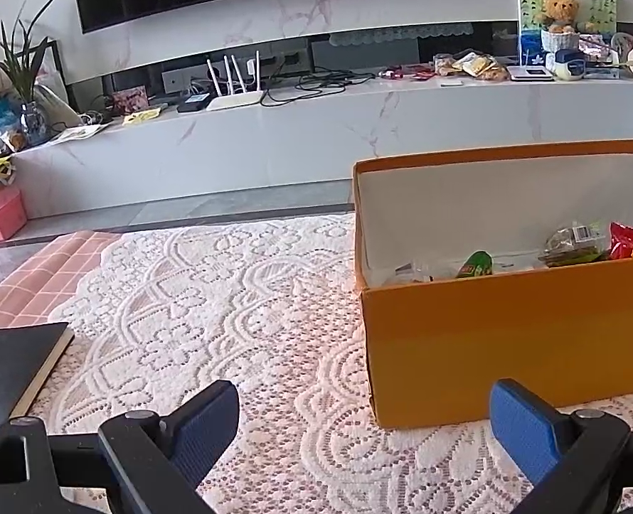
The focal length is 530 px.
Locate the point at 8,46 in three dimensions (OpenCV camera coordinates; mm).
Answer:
(-1355, -904, 1892)

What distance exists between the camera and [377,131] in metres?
1.716

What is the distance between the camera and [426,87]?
1643mm

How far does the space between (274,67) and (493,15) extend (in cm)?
82.5

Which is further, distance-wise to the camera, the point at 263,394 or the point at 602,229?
the point at 602,229

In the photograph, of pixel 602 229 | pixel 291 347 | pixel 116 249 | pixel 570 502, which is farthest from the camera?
pixel 116 249

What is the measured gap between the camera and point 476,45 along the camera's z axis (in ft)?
5.894

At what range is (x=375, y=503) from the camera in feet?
0.961

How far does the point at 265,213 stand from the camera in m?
1.691

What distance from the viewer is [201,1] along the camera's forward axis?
170.3 centimetres

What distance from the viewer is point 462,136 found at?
5.548ft

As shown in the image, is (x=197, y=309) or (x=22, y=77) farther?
(x=22, y=77)

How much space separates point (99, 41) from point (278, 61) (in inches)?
29.30

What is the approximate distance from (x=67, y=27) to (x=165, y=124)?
2.258 ft

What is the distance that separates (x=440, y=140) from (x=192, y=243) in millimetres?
1262

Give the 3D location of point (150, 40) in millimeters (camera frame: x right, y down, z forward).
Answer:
(-655, -830, 1868)

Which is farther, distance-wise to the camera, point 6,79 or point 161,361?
point 6,79

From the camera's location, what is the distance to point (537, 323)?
290 mm

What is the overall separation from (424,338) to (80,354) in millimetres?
339

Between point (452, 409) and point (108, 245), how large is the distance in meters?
0.518

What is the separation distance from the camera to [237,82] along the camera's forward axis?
1874mm

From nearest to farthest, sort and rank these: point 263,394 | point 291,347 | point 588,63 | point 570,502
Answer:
1. point 570,502
2. point 263,394
3. point 291,347
4. point 588,63

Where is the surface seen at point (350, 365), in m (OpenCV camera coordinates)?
(0.026, 0.084, 0.407)
